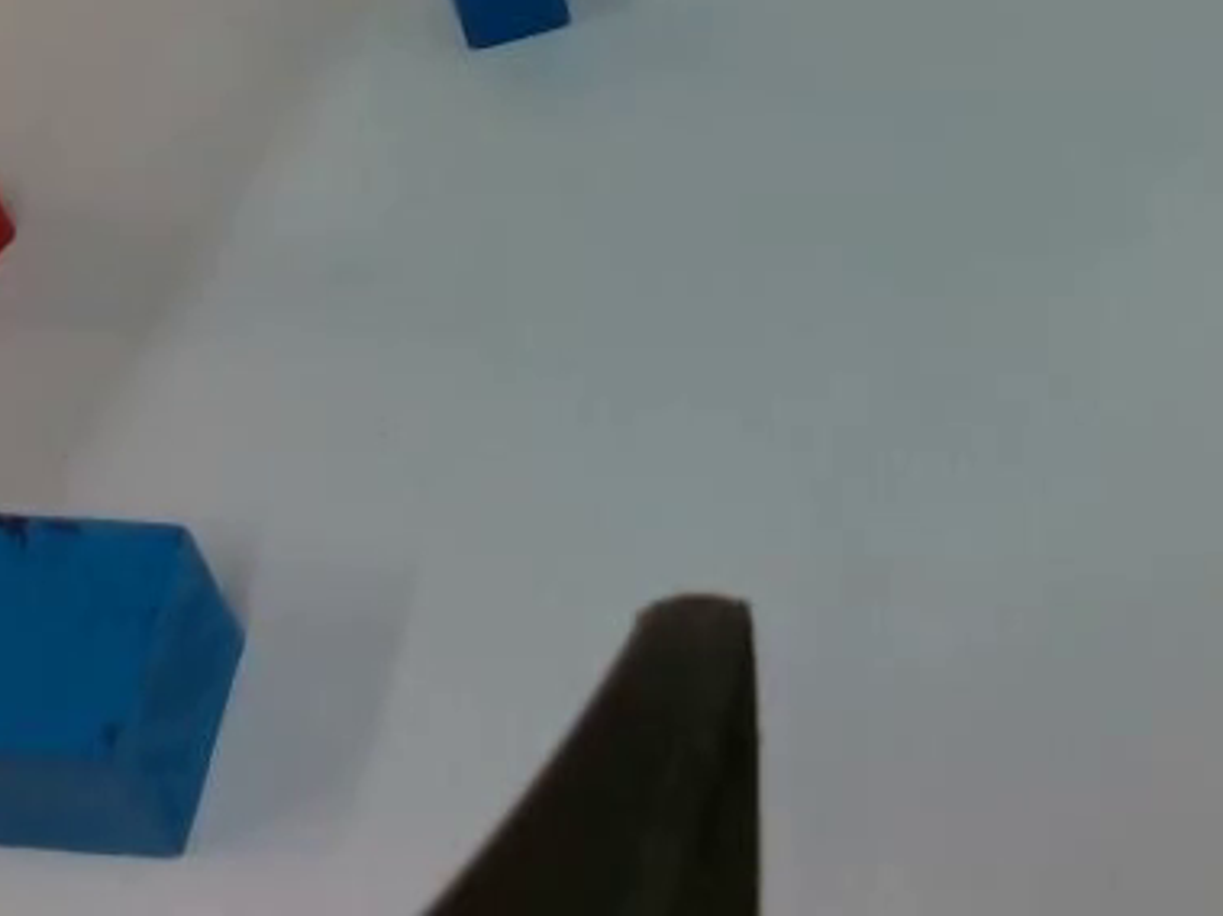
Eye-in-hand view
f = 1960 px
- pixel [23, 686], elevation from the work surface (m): 0.046
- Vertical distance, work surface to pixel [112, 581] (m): 0.046
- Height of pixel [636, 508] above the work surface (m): 0.000
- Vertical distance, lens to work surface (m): 0.385
